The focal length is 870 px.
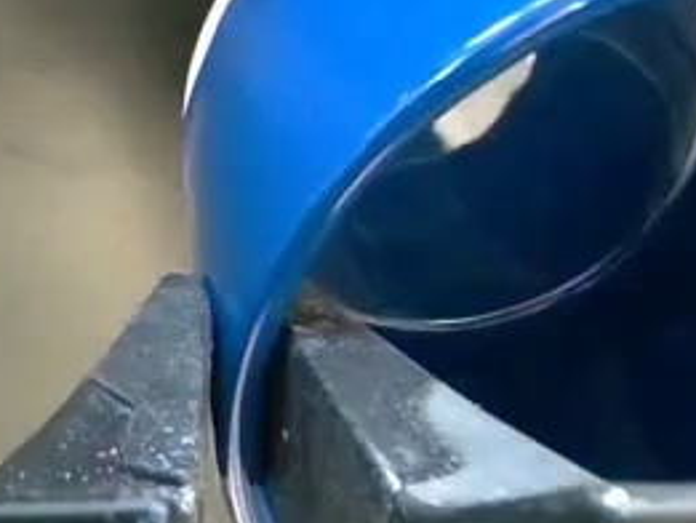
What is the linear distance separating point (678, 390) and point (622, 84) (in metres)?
0.054

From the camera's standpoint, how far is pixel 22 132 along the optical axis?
8.09 inches

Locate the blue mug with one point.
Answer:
(494,97)

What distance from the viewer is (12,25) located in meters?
0.195

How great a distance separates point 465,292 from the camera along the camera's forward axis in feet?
0.570

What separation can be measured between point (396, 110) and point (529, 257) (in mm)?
96

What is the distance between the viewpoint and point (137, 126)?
21.3 cm

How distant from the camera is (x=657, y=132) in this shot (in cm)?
16.8

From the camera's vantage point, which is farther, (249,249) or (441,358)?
(441,358)

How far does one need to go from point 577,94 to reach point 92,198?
119mm

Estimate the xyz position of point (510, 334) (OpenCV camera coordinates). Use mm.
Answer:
(29, 13, 174)

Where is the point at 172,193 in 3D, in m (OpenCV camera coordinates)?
(-0.046, -0.018, 0.223)

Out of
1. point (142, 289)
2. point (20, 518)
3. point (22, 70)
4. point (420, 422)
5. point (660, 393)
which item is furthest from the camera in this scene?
point (142, 289)

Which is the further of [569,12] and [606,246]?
[606,246]

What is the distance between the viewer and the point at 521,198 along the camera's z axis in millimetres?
171

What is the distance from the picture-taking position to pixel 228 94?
111 mm

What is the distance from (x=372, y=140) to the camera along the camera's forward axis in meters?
0.084

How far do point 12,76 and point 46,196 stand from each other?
0.106 ft
